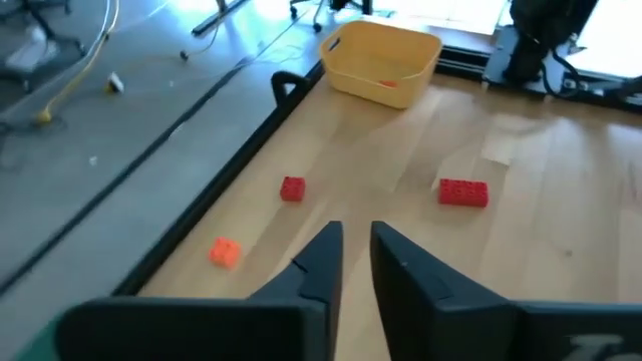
(1) If the wrist camera were rolled a half turn about its viewing axis before the shot, which side of the small orange block near <226, 249> would the small red block near <459, 192> appear on, left or right?
a) right
b) left
Solution: b
(2) Which side of the small red block near <459, 192> do I nudge, left or right, so it ends up closer to the middle of the image?
a) right
b) left
Solution: a
(3) Reading the picture upward from its lower edge, which comes last, the small red block near <459, 192> or the small orange block near <226, 249>?
a) the small orange block
b) the small red block
Solution: b
